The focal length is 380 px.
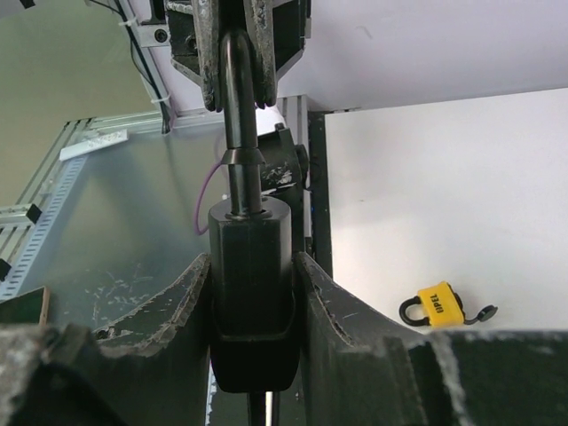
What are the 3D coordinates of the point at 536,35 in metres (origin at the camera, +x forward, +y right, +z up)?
(0.700, 0.442, 0.313)

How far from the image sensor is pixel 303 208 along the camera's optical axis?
58.2 cm

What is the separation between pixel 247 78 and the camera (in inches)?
4.04

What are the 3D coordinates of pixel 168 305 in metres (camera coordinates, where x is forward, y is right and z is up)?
(0.090, -0.028, -0.022)

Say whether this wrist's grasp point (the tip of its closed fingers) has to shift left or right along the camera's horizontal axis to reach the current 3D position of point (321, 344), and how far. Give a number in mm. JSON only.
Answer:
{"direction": "right", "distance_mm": 20}

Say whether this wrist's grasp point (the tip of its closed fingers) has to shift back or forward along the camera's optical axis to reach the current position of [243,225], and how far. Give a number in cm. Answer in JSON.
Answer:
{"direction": "back", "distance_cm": 4.0}

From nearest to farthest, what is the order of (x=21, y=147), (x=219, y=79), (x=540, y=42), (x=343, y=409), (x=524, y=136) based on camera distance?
(x=343, y=409)
(x=219, y=79)
(x=524, y=136)
(x=540, y=42)
(x=21, y=147)

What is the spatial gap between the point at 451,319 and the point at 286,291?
377mm

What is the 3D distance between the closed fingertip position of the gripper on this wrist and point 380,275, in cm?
38.7

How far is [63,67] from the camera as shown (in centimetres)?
123.3

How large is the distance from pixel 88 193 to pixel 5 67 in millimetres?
977

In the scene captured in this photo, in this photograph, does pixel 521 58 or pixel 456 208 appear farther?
pixel 521 58

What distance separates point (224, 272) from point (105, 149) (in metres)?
0.778

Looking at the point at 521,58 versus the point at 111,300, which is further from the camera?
the point at 521,58

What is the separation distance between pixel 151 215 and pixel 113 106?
54.0cm

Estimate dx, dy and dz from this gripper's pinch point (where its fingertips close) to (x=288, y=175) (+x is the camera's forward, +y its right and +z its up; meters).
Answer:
(0.335, 0.017, 0.065)

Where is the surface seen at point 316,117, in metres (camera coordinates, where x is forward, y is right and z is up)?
(0.747, 0.061, 0.185)

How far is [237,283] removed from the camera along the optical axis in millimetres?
112

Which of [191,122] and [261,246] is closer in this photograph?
[261,246]

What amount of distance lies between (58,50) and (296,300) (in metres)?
1.452

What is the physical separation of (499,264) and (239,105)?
1.601 feet

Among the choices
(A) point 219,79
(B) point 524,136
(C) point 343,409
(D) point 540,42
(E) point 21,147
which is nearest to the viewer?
(C) point 343,409

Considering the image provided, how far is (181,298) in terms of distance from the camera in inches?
3.74

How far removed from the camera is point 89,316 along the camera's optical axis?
521 mm

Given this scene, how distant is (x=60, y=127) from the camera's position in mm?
884

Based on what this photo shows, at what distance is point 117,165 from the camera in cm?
74.3

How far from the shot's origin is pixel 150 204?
2.148ft
